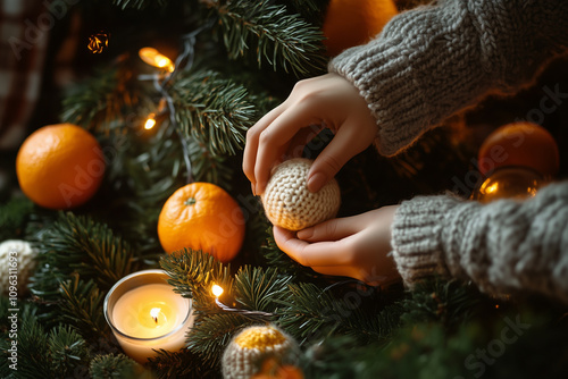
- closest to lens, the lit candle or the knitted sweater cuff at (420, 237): The knitted sweater cuff.
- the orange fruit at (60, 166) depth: 59 centimeters.
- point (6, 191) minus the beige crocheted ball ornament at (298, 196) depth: 26 centimeters.
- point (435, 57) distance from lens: 50 centimeters.
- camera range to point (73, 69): 75 centimeters.
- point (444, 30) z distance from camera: 50 centimeters.
